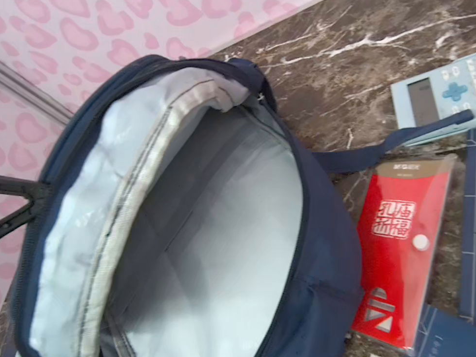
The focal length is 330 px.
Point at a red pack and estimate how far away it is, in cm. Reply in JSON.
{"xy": [406, 194], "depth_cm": 32.8}
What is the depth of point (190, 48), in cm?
67.3
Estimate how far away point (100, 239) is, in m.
0.211
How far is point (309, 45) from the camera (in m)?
0.502
